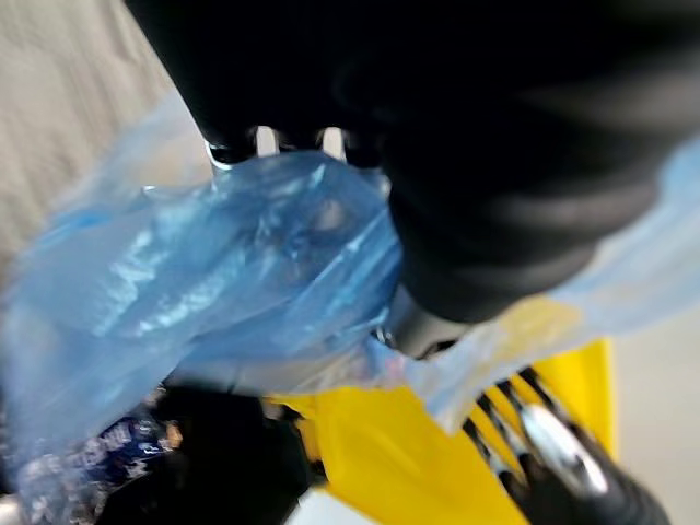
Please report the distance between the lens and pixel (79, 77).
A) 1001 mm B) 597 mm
B) 597 mm
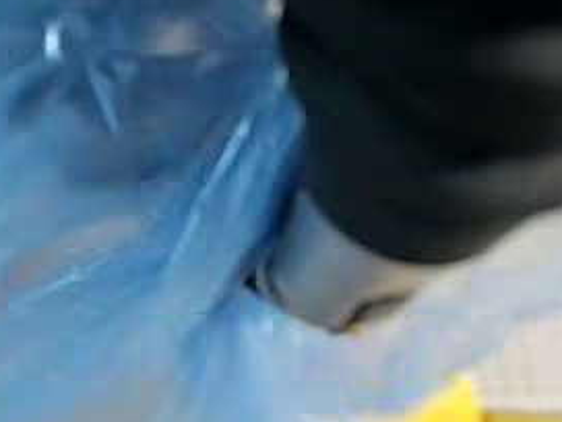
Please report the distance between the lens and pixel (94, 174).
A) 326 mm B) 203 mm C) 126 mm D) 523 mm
C) 126 mm
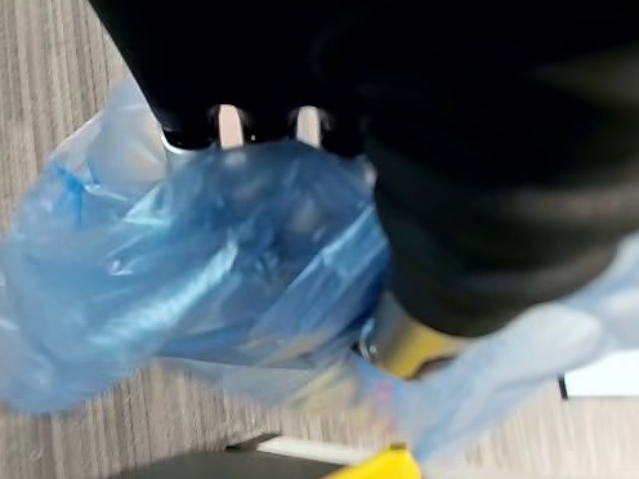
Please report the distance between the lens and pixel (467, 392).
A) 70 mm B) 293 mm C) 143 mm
C) 143 mm
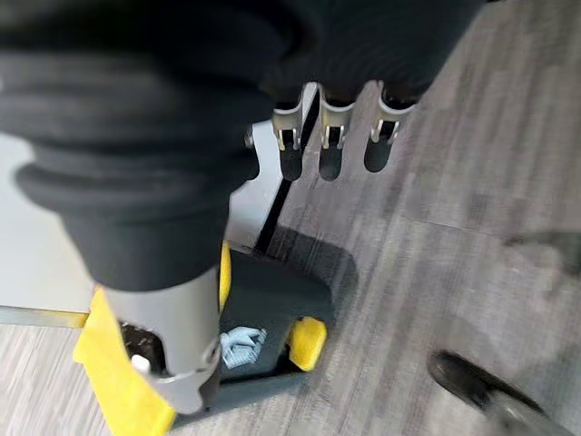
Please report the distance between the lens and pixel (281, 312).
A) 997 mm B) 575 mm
B) 575 mm
